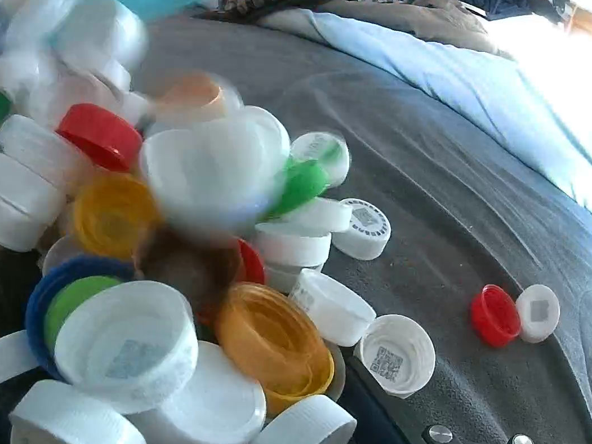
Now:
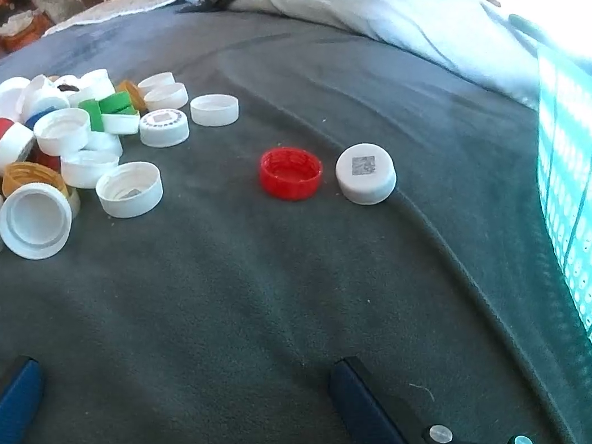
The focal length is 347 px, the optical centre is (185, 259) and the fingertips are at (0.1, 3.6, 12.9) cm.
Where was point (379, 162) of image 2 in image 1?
[552, 309]
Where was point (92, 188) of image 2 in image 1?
[351, 347]
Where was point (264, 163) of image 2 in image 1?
[482, 306]
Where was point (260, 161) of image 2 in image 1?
[478, 303]
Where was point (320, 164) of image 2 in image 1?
[513, 305]
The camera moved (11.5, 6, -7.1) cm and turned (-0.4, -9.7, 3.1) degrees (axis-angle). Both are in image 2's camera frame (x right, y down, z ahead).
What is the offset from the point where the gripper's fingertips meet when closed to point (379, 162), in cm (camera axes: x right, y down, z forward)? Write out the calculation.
Match in image 1: (552, 309)
Lens distortion: too large to triangulate
Estimated depth ≈ 14.0 cm
Right of the camera ≈ 9.1 cm
Down from the camera ≈ -4.6 cm
From the fingertips = (right, down, depth) - fingertips = (9.1, -4.6, 14.0) - (0.1, 3.6, 12.9) = (9.0, -8.2, 1.1) cm
Is that point where the fingertips would close? no
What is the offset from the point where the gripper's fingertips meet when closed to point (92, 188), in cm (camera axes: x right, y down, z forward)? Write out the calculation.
Match in image 1: (351, 347)
Lens distortion: large, but it mostly cancels out here
Corrected for the turn = (351, 347) rotated by (0.4, 9.7, -3.1) degrees = (435, 342)
Parallax in x = 435 - 92 = 343 px
Pixels from centre = 435 - 185 = 250 px
Depth = (focal length * move right - pixels from centre * move ahead) / parallax = (347 * 11.5 - 250 * (-7.1)) / 343 = (3990.5 - (-1775)) / 343 = 5765.5 / 343 = 16.8 cm
Right of the camera ≈ -4.7 cm
Down from the camera ≈ -3.6 cm
From the fingertips = (right, down, depth) - fingertips = (-4.7, -3.6, 16.8) - (0.1, 3.6, 12.9) = (-4.8, -7.2, 3.9) cm
Is that point where the fingertips would close? no
